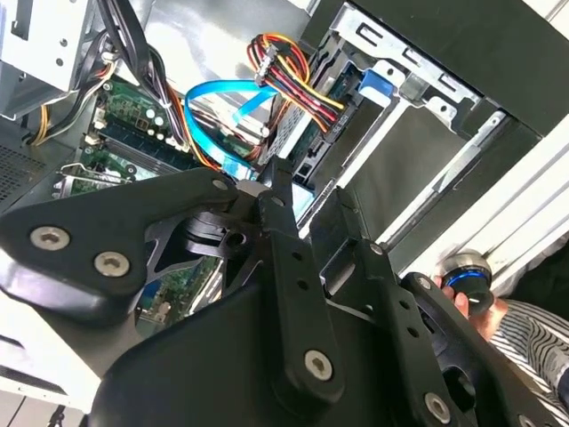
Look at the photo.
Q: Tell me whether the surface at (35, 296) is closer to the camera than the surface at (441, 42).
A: yes
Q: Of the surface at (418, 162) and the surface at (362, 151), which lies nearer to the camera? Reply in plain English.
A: Of the surface at (418, 162) and the surface at (362, 151), nearest the camera position is the surface at (362, 151).
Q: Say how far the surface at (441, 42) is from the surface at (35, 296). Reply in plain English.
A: The real-world distance between the surface at (441, 42) and the surface at (35, 296) is approximately 16.8 centimetres.
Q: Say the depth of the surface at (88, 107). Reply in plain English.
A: The distance between the lens and the surface at (88, 107) is 33.2 centimetres.
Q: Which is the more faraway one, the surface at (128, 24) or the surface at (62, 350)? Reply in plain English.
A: When the surface at (128, 24) and the surface at (62, 350) are compared by camera distance, the farther is the surface at (128, 24).
